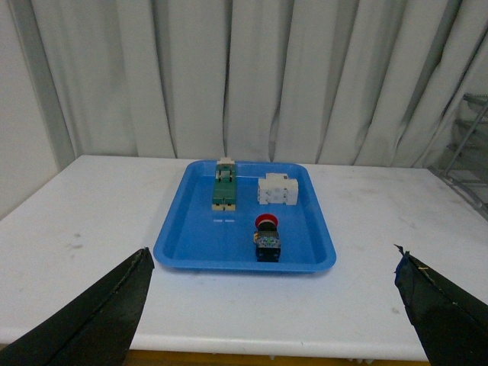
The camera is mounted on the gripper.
[INFO] the button depth along approach from the fingertips: 27.7 centimetres.
